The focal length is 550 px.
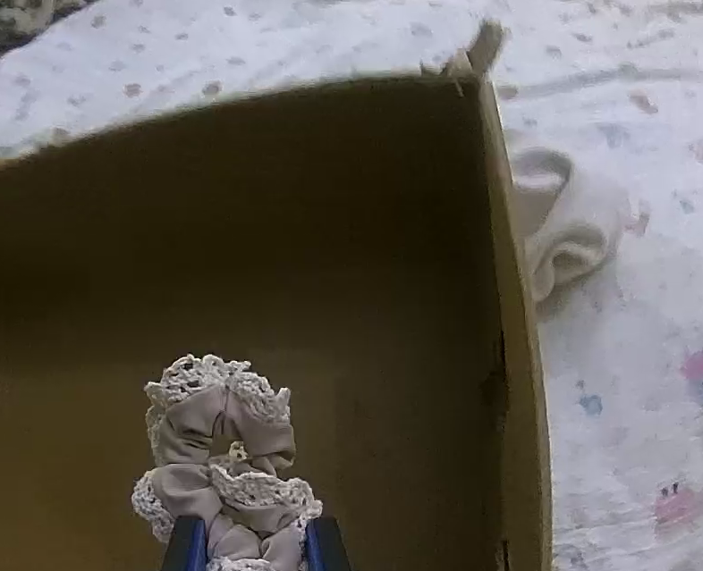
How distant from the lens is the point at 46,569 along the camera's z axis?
219 mm

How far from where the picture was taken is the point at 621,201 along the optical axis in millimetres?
272

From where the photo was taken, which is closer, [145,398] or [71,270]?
[145,398]

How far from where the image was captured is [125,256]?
271 millimetres

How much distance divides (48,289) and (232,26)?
1.862ft

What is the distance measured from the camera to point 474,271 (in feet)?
0.775

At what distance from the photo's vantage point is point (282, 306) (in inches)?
10.10

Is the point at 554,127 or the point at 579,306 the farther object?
the point at 554,127

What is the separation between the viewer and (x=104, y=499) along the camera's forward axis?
9.09 inches

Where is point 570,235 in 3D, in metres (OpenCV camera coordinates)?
(0.107, -0.028, 0.255)

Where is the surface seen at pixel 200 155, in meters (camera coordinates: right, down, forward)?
(-0.054, -0.050, 0.195)

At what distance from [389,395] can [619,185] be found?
0.174 metres

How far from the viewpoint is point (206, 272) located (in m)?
0.268

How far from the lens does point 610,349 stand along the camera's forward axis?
0.262m

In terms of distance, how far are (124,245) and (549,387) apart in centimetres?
22.1

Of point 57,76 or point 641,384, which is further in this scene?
point 57,76

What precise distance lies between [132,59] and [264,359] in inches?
21.49
